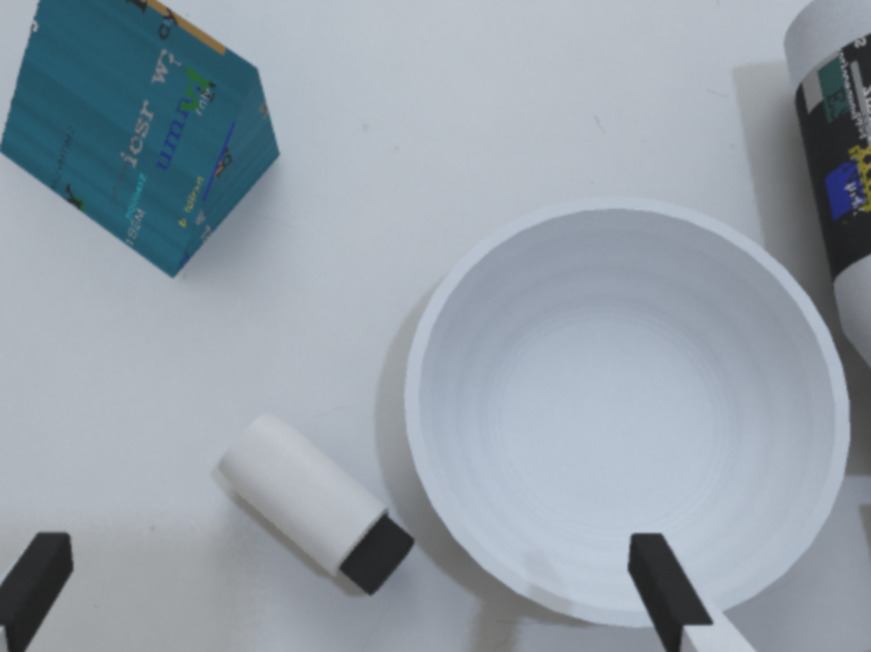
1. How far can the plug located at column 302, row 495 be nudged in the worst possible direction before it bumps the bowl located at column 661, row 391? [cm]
0.9
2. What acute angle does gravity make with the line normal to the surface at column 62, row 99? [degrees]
42
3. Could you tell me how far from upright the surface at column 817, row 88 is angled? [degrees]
13
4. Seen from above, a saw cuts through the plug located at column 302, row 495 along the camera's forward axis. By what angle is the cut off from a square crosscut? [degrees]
40
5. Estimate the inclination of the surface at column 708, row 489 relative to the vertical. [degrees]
67
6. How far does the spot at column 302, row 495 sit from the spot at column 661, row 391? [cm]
8.6
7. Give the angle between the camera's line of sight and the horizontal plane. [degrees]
71
